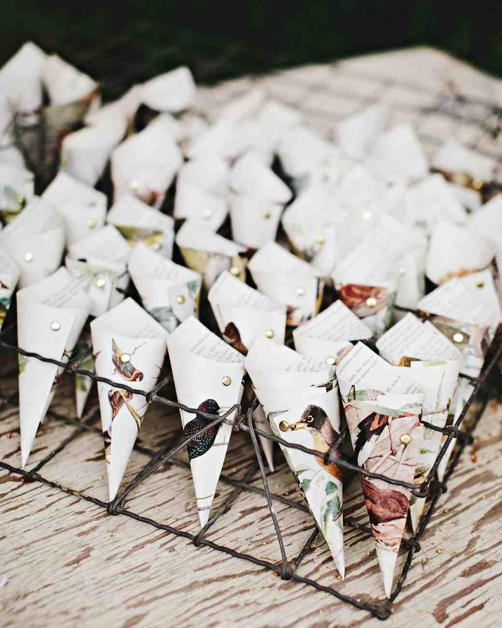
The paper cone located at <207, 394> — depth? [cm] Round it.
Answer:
Depth: 70 cm.
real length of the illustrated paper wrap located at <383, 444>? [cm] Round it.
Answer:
Estimated 18 cm.
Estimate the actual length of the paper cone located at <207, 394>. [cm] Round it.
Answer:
Maybe 15 cm.
